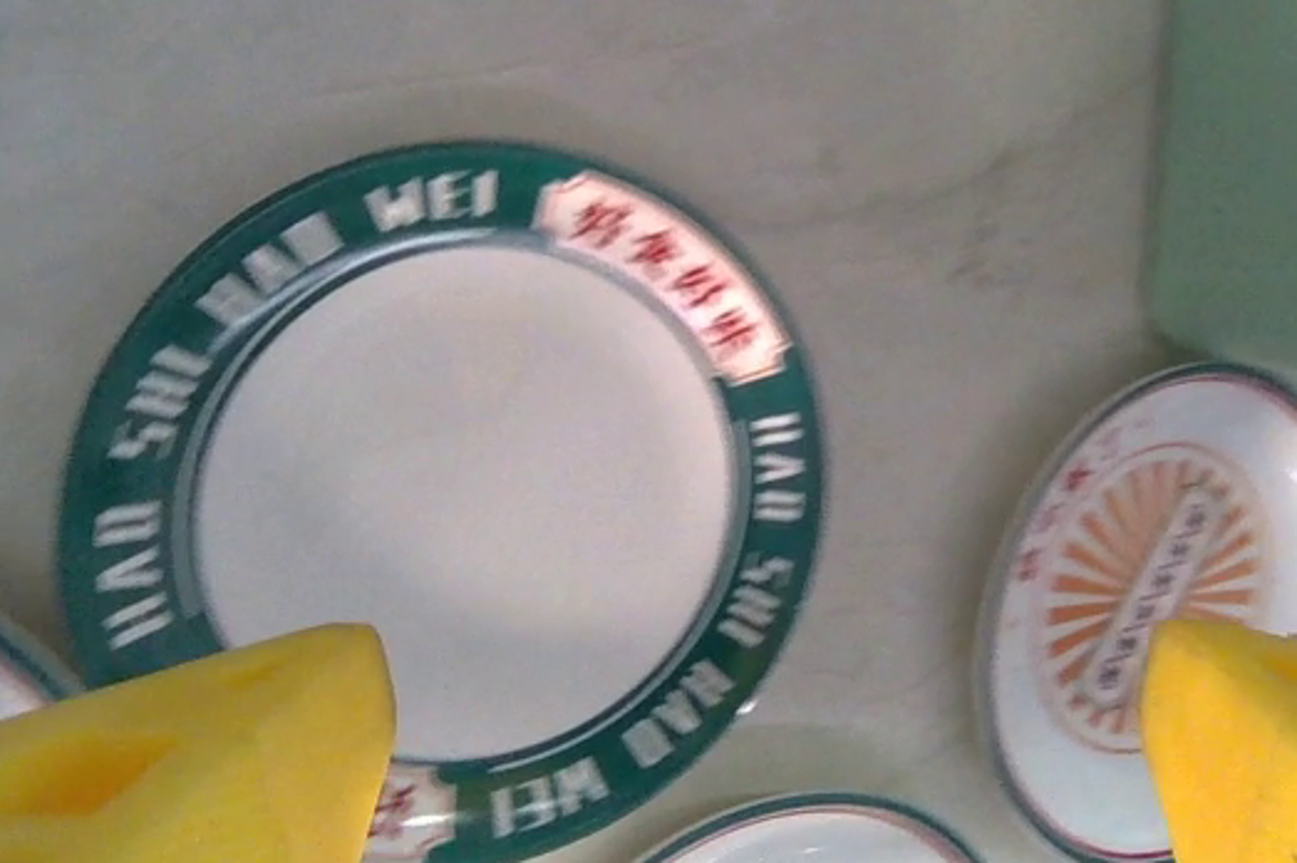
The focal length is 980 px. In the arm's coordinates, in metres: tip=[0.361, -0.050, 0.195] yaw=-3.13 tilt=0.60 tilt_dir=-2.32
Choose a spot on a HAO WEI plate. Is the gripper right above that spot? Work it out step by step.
HAO WEI plate: at (462, 489)
Spot straight below the gripper: (473, 426)
Gap right in the image ≈ -0.003 m
Gap up in the image ≈ -0.016 m
Image right, in the arm's axes = (cos(yaw), sin(yaw)) = (cos(-3.13), sin(-3.13)) = (-1.000, -0.012)
Image up, in the arm's axes = (-sin(yaw), cos(yaw)) = (0.012, -1.000)
Move = gap right · image right + gap up · image up = -0.003 · (-1.000, -0.012) + (-0.016) · (0.012, -1.000) = (0.003, 0.016) m
Goal = tip + move = (0.361, -0.050) + (0.003, 0.016) = (0.364, -0.034) m
Length of the move = √(0.003² + 0.016²) = 0.016 m
Lined up (within 0.02 m)? 0.016 < 0.02, so yes
